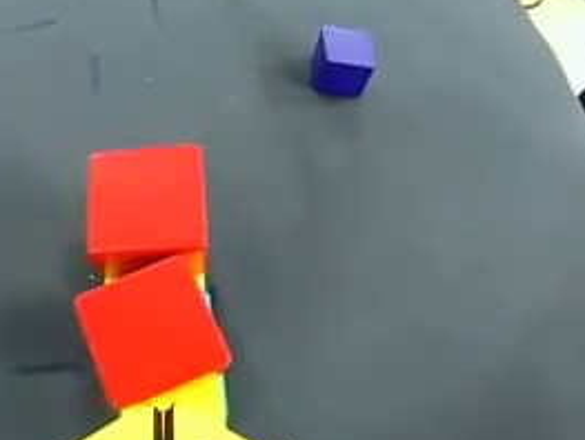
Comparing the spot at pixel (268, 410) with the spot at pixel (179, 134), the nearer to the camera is the spot at pixel (268, 410).
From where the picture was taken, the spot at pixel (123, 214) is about 114 millimetres away.
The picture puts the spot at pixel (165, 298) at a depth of 108 millimetres.
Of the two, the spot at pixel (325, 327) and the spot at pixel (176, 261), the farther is the spot at pixel (325, 327).
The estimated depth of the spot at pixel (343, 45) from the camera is 269 millimetres.
